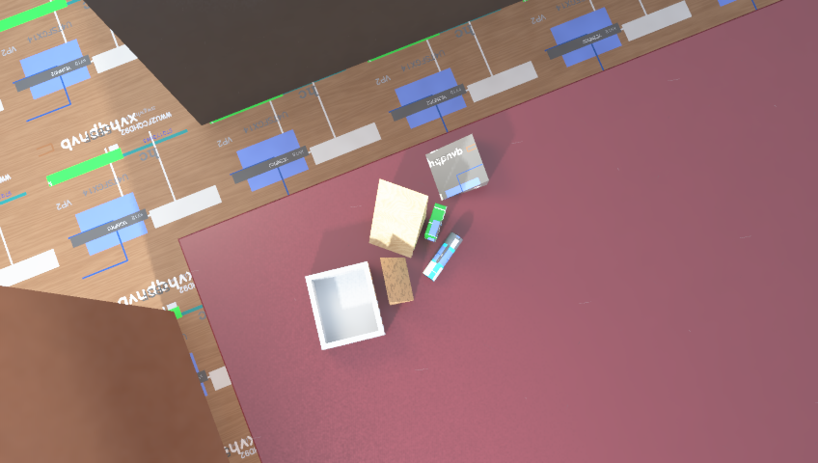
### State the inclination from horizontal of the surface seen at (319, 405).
about 0 deg

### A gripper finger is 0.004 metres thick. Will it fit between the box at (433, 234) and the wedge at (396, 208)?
yes

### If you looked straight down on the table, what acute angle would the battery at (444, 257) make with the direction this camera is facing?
about 36 deg

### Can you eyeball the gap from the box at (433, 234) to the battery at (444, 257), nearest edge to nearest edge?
about 0.009 metres

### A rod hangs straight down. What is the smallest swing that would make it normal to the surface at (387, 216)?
about 71 deg

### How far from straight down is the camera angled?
about 7 deg

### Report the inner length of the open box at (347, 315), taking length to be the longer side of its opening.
about 0.081 metres

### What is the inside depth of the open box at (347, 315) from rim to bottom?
about 0.029 metres

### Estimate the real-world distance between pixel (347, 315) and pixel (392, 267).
about 0.088 metres

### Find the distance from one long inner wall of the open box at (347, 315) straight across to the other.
about 0.067 metres

